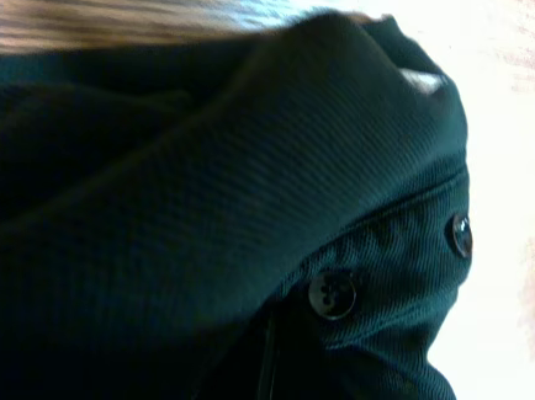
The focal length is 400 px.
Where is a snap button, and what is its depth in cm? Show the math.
Position in the image: (333, 289)
Edge pixels: (332, 272), (332, 320)
Size in pixels = 320 - 272 = 48 px
Real size ≈ 1.2 cm
Depth = focal length * real size / size in pixels = 400 * 1.2 / 48 = 10.0 cm
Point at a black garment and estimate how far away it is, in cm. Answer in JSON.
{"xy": [133, 186], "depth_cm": 6.7}
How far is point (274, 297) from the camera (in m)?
0.086
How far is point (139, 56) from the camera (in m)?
0.081
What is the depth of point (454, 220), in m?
0.113
